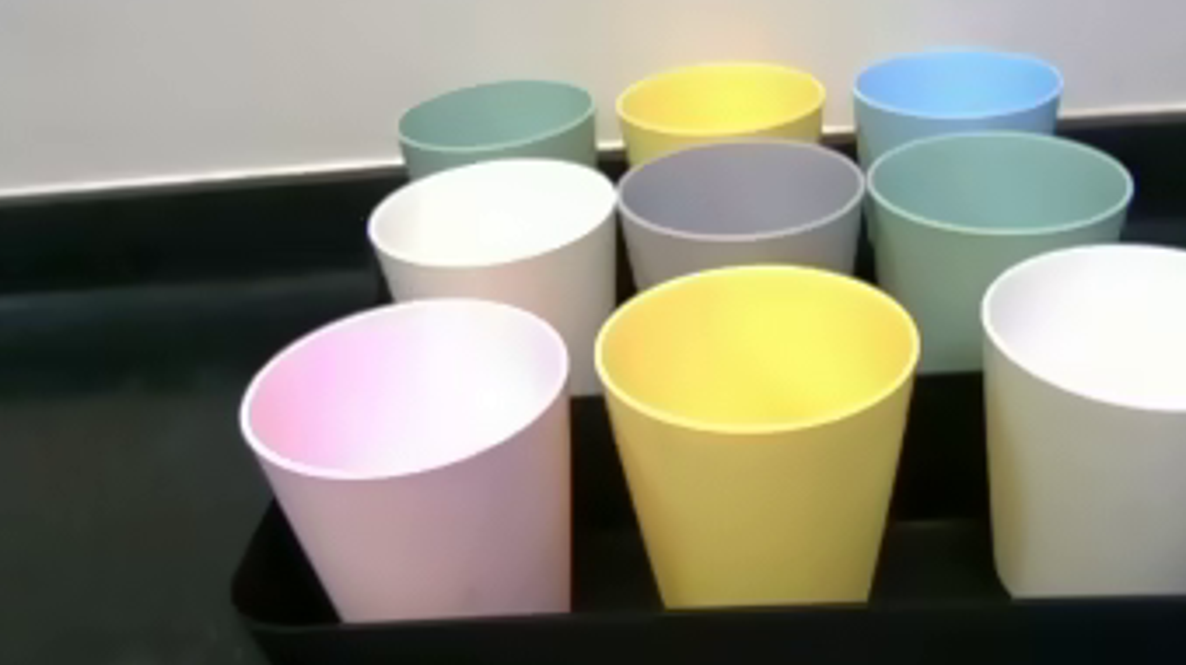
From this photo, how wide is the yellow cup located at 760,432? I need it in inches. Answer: 2.5 in
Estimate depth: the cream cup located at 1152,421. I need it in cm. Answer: 22.8 cm
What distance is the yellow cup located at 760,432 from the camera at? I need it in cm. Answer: 23.4 cm
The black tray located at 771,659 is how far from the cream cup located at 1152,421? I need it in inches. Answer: 3.9 in
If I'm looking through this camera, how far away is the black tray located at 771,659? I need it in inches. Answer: 10.4 in
